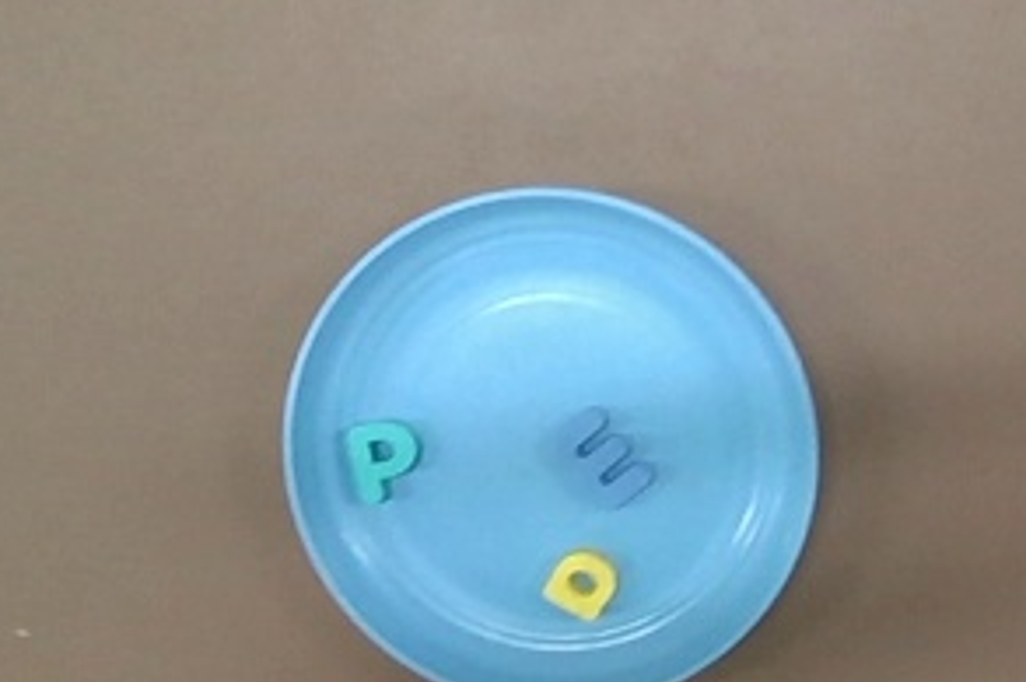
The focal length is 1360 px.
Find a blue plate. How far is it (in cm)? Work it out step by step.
Location: (551, 428)
Edge pixels: (285, 449), (817, 449)
Apparent span = 817 - 285 = 532 px
Physical span: about 19.7 cm
Distance from the camera = focal length * physical span / apparent span = 1360 * 19.7 / 532 = 50.4 cm
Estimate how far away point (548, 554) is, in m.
0.530
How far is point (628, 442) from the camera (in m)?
0.517
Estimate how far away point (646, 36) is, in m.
0.486
